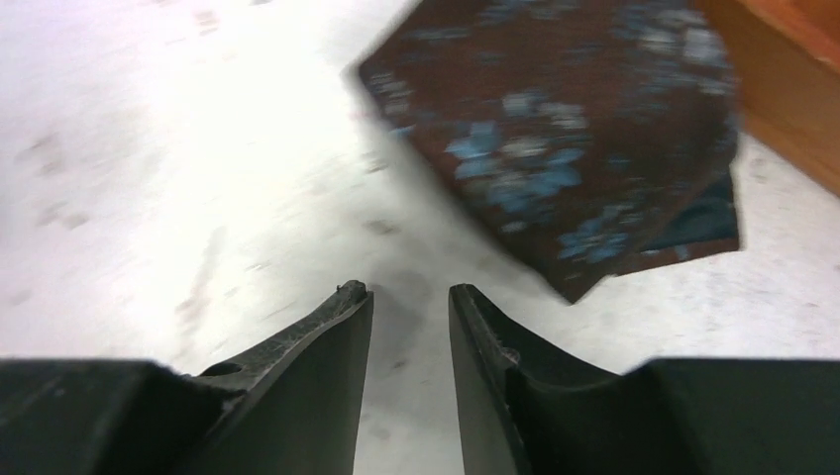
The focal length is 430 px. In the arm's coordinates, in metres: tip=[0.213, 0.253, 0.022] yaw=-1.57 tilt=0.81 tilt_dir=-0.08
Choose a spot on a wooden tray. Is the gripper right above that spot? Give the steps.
Wooden tray: pixel (780, 34)
Going straight down, the gripper lands at: (405, 281)
Gap right in the picture: about 0.110 m
Gap up in the picture: about 0.081 m
Picture right, in the arm's axes = (cos(yaw), sin(yaw)) = (cos(-1.57), sin(-1.57)) = (0.001, -1.000)
Picture up, in the arm's axes = (-sin(yaw), cos(yaw)) = (1.000, 0.001)
Move = gap right * picture right + gap up * picture up = 0.110 * (0.001, -1.000) + 0.081 * (1.000, 0.001) = (0.081, -0.110) m
Goal = tip + move = (0.213, 0.253) + (0.081, -0.110) = (0.294, 0.143) m
Distance to move = sqrt(0.081^2 + (-0.110)^2) = 0.137 m
Lined up (within 0.02 m)? 0.137 >= 0.02, so no
